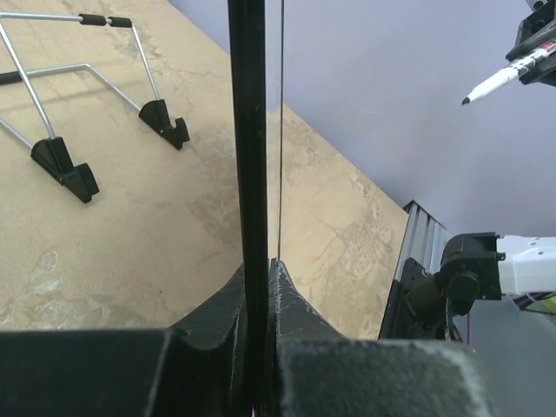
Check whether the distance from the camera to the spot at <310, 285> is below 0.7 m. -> yep
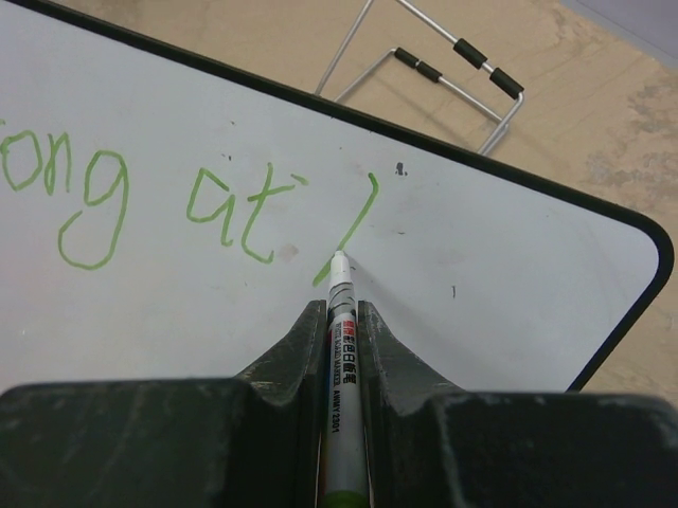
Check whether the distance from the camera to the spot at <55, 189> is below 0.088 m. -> nope
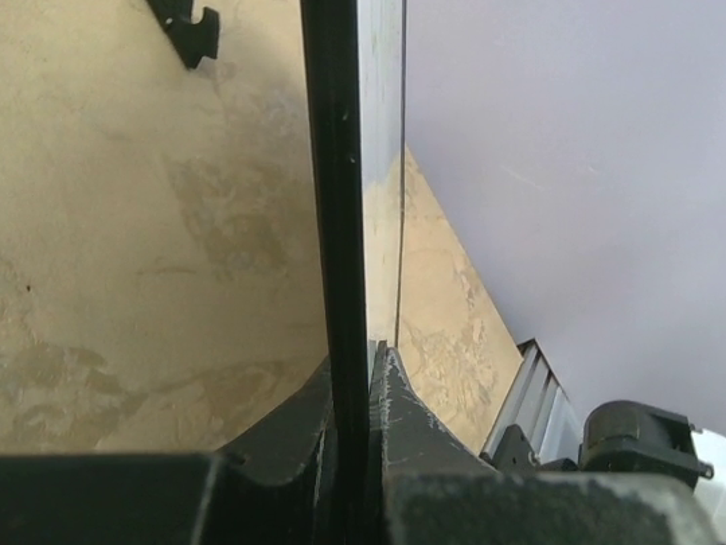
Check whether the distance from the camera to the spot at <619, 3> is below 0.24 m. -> nope
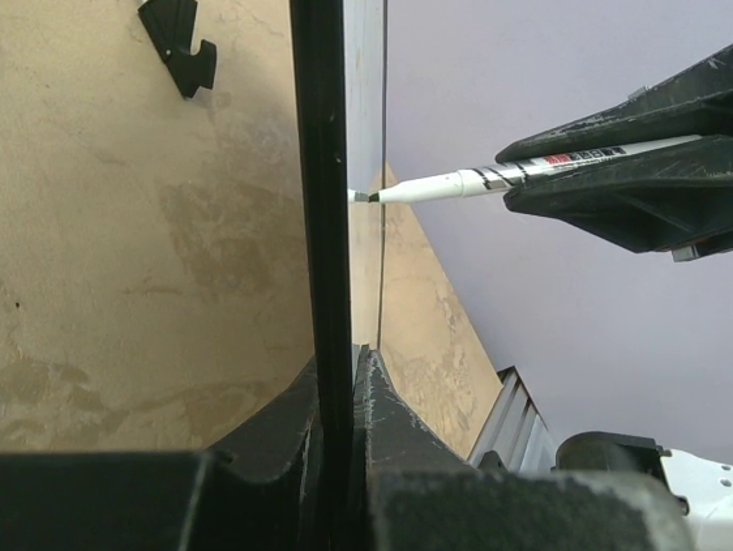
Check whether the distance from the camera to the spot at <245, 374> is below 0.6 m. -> yep
